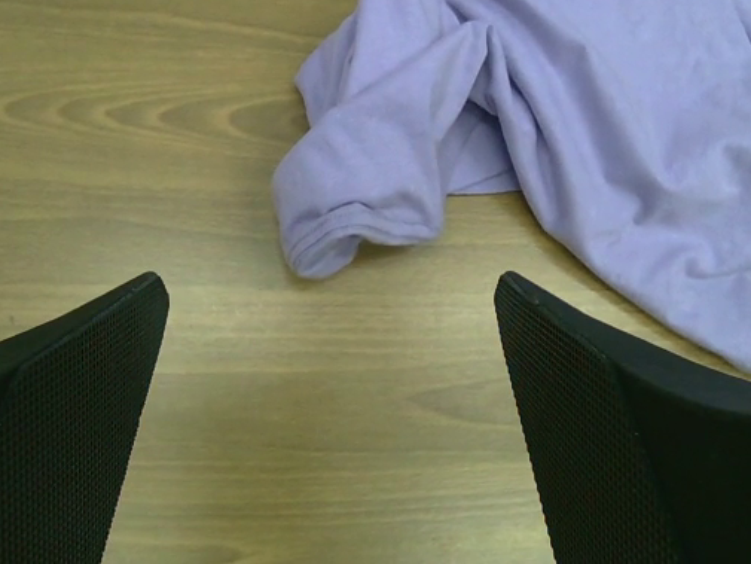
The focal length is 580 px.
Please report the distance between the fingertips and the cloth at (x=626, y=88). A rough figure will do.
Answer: 24 cm
